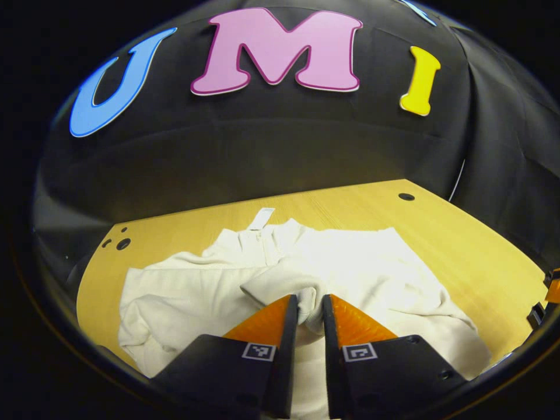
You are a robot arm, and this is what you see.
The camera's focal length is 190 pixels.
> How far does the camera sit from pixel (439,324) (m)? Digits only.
0.127
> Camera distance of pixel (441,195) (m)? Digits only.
0.542
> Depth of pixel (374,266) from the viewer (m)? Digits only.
0.265
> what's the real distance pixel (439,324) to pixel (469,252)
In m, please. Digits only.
0.241
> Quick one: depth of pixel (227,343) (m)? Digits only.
0.065
